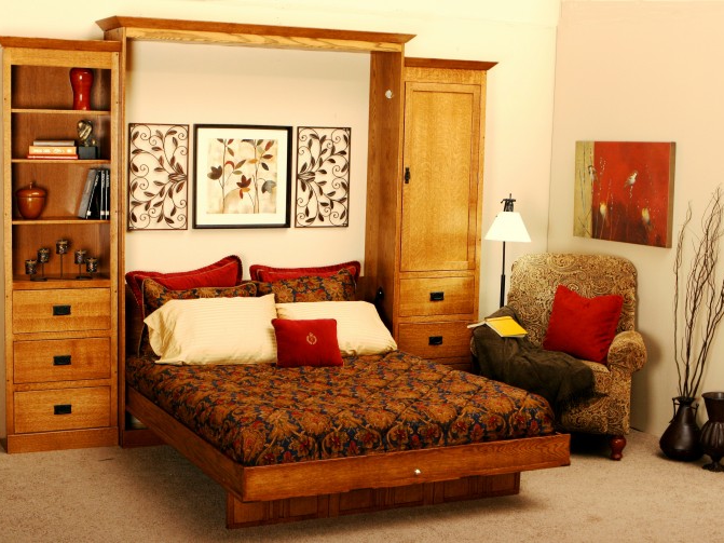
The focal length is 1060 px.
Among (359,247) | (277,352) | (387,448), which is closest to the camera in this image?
(387,448)

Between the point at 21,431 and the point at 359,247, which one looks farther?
the point at 359,247

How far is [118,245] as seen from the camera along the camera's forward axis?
537 cm

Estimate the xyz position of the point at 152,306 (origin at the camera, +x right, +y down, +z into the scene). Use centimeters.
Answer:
(-107, 18, 544)

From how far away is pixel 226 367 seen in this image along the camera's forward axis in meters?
5.14

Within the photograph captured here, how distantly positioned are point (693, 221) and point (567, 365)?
1043 millimetres

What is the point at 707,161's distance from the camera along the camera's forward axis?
5.51 meters

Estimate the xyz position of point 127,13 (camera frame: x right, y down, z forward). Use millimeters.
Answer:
(-1224, -1348, 5538)

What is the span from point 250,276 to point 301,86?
111 cm

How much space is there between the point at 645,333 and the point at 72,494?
10.5 feet

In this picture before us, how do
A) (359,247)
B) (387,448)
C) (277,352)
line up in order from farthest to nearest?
(359,247) > (277,352) > (387,448)

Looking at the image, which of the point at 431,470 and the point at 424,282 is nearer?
the point at 431,470

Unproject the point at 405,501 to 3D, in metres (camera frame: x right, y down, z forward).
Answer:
(0.18, 0.98, 4.51)

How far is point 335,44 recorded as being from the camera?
18.3 ft

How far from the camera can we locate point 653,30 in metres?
5.85

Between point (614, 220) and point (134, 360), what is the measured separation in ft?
9.22

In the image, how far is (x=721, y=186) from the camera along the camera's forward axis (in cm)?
543

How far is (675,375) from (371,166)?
6.74 ft

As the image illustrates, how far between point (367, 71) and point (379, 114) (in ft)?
0.90

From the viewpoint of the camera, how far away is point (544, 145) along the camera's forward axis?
6.65 m

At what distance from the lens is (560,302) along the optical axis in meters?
5.87

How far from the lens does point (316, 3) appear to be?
19.5 ft

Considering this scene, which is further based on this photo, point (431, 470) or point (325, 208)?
point (325, 208)
